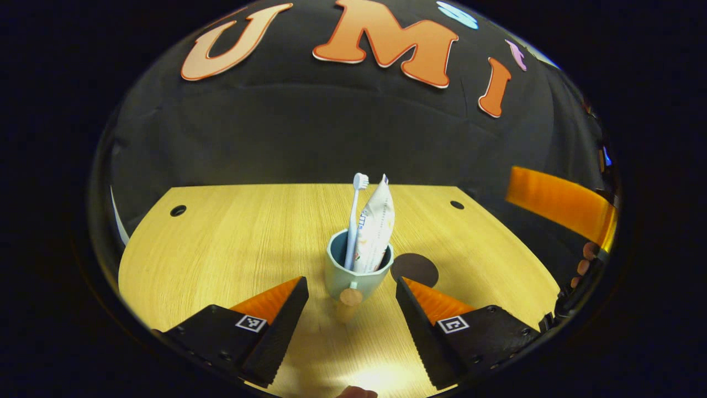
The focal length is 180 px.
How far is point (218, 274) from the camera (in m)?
0.231
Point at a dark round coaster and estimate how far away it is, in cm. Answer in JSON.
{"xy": [413, 267], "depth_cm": 32.0}
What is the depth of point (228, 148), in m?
0.374
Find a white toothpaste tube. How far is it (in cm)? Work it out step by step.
Position in the image: (376, 220)
Edge pixels: (359, 220), (392, 228)
Span in pixels = sqrt((392 - 359)^2 + (228 - 220)^2) = 34 px
True span ≈ 3.6 cm
Depth = focal length * true span / span in pixels = 180 * 3.6 / 34 = 19.1 cm
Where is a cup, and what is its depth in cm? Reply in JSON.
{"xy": [342, 279], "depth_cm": 18.4}
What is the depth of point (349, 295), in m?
0.147
